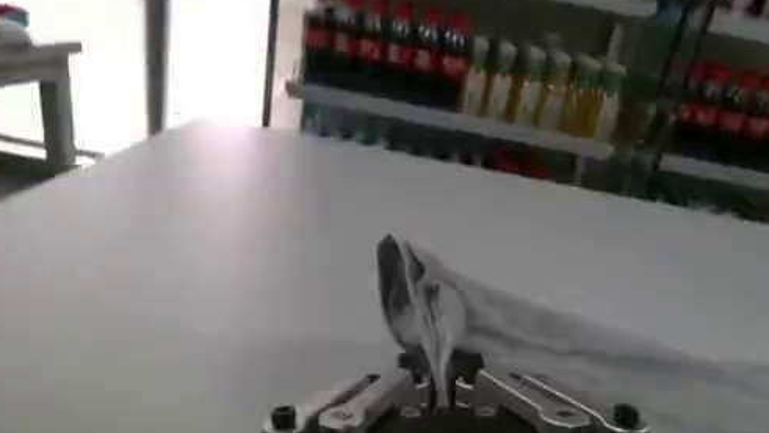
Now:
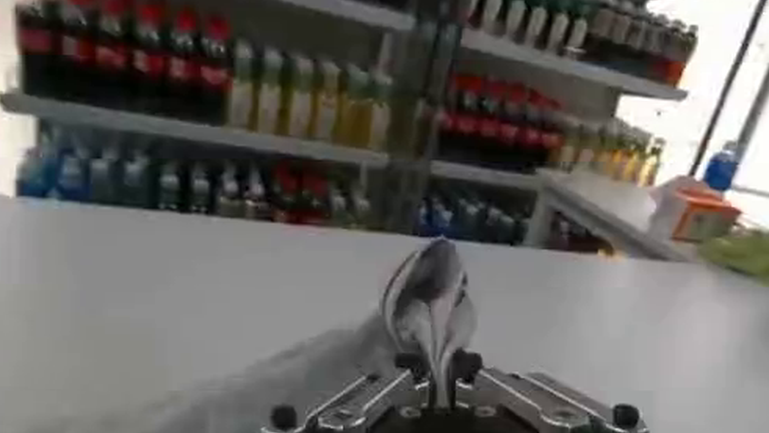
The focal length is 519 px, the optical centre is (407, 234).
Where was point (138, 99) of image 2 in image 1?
[387, 87]
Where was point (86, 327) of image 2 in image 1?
[399, 226]
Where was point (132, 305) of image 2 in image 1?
[428, 218]
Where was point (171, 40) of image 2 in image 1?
[419, 34]
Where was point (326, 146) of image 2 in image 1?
[551, 135]
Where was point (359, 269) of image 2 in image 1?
[613, 221]
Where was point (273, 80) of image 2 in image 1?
[505, 70]
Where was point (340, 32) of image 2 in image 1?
[570, 25]
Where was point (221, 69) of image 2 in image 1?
[459, 60]
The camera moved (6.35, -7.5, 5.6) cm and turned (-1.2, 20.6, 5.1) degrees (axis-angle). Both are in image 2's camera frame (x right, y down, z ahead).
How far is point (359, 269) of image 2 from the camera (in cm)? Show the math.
Same point in image 1: (613, 221)
Lens distortion: small
Corrected for the turn = (613, 221) rotated by (1.2, -20.6, -5.1) degrees = (415, 202)
Shift in y = 202 - 269 = -67 px
Pixels from centre = 202 - 234 = -32 px
Depth = (focal length * move down - pixels from centre * move ahead) / shift = (519 * (-7.5) - (-32) * 5.6) / (-67) = (-3892.5 - (-179.2)) / (-67) = -3713.3 / (-67) = 55.4 cm
